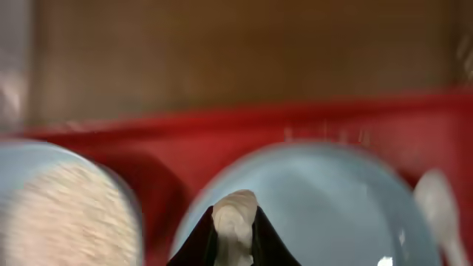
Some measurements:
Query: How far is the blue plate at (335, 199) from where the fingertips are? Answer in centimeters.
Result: I'd put it at 11.4 centimeters.
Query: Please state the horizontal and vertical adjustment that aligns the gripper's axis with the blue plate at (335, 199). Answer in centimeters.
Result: Shift 7.5 centimeters right and 5.1 centimeters down.
